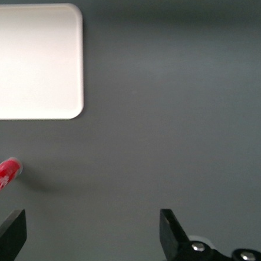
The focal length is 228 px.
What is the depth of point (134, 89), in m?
0.566
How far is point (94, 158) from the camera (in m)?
0.598
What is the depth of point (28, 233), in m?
0.640
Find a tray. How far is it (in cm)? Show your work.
Position in the image: (5, 62)
Edge pixels: (2, 5), (4, 120)
Apparent size = sqrt((4 - 2)^2 + (120 - 5)^2) = 115 px
Physical size: about 27.7 cm
Distance from the camera = focal length * physical size / apparent size = 228 * 27.7 / 115 = 54.9 cm
